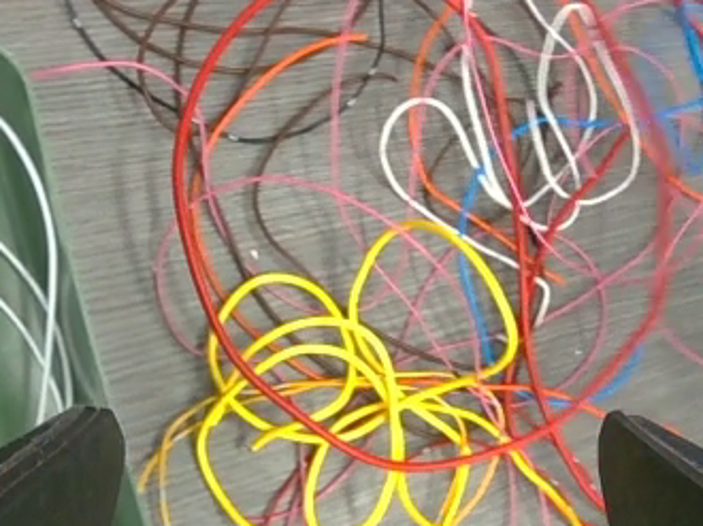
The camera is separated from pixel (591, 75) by thirty-six centimetres.
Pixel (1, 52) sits twenty centimetres from the camera.
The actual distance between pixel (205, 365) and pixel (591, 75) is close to twenty-one centimetres.
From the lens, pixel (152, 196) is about twenty-seven centimetres away.
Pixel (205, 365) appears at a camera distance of twenty-eight centimetres.
